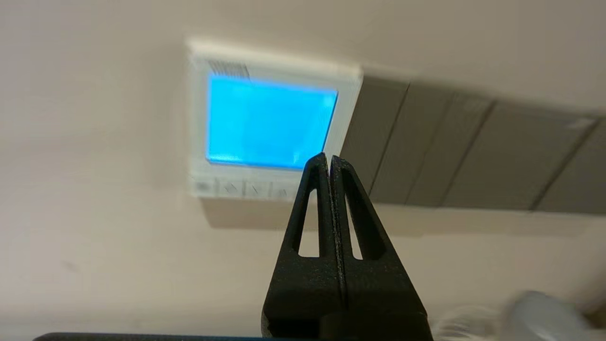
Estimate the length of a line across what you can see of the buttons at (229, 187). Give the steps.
True size ≈ 1.4 cm
Edge pixels: (218, 187), (242, 189)
Size in the image = √((242 − 218)² + (189 − 187)²) = 24 px
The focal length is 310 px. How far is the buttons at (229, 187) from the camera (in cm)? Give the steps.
Distance from the camera = focal length × true size ÷ size in the image = 310 × 1.4 ÷ 24 = 18.1 cm
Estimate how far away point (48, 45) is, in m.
0.146
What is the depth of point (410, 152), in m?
0.193
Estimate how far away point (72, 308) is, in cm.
25.4
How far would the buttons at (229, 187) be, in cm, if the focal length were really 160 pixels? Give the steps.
Distance from the camera = focal length × true size ÷ size in the image = 160 × 1.4 ÷ 24 = 9.3 cm
